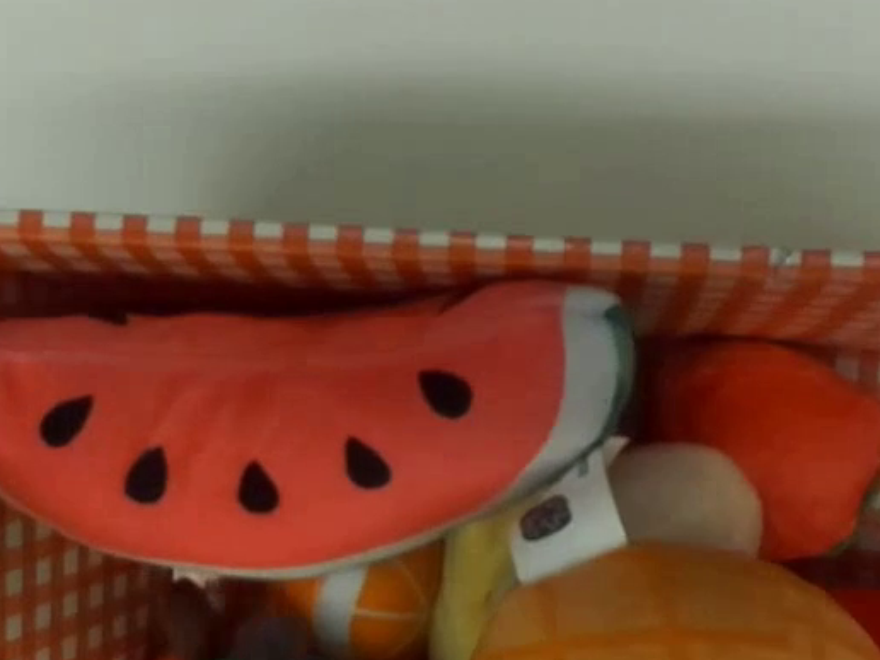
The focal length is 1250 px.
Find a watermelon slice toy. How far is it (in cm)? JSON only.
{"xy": [241, 445], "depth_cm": 24.3}
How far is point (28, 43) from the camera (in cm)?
33.0
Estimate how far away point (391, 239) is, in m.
0.233
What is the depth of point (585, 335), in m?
0.224
